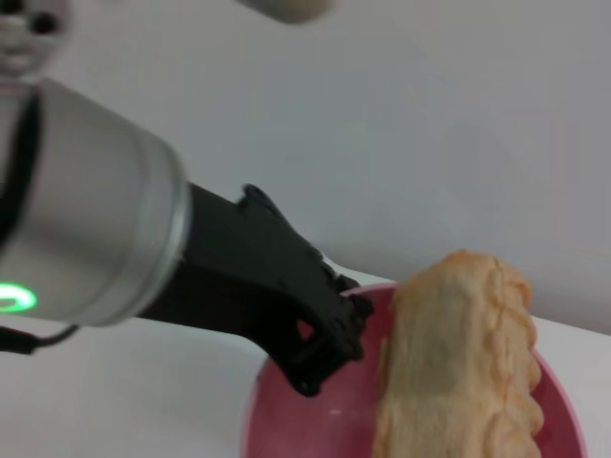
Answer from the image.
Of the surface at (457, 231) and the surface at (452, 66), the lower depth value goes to the surface at (452, 66).
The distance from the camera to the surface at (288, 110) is 46.4cm.
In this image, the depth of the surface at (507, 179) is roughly 41.4cm.
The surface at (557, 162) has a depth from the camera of 39.0cm.
